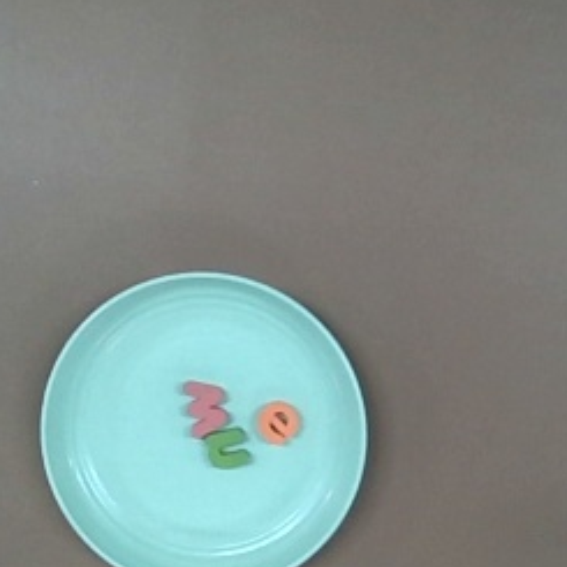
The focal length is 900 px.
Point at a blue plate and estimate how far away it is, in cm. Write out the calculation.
Pixel: (188, 526)
Opposite edges: (40, 433), (366, 433)
Apparent size = 366 - 40 = 326 px
Real size ≈ 20.0 cm
Distance = focal length × real size / apparent size = 900 × 20.0 / 326 = 55.2 cm
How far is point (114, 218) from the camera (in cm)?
55.7
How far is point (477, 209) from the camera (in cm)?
54.5
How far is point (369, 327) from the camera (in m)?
0.556
